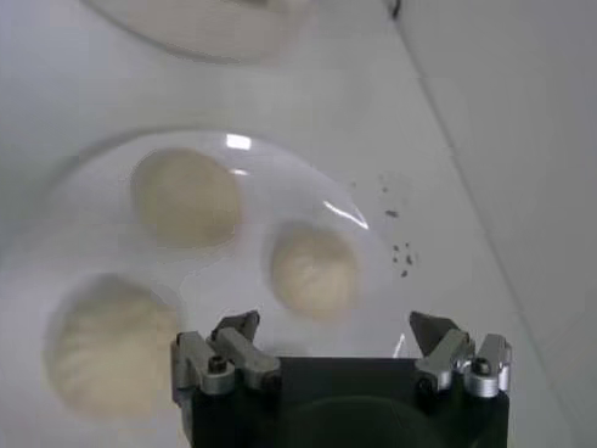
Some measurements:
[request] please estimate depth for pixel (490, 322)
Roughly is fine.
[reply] 0.45 m.
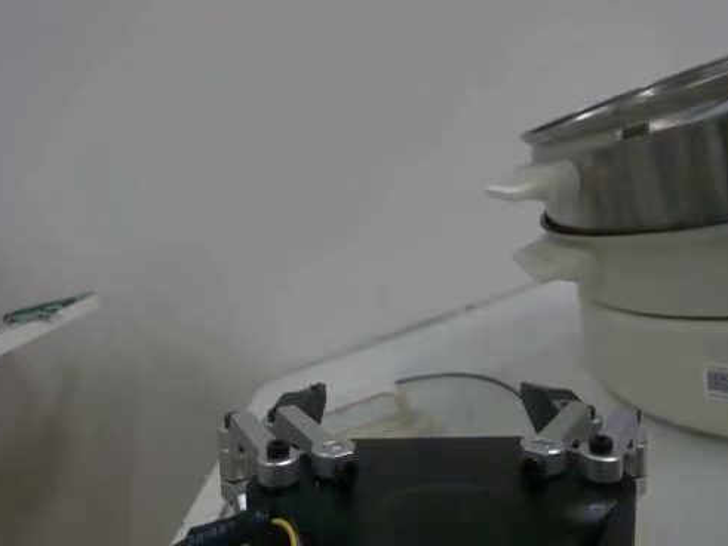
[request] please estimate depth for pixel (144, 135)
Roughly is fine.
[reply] 0.68 m.
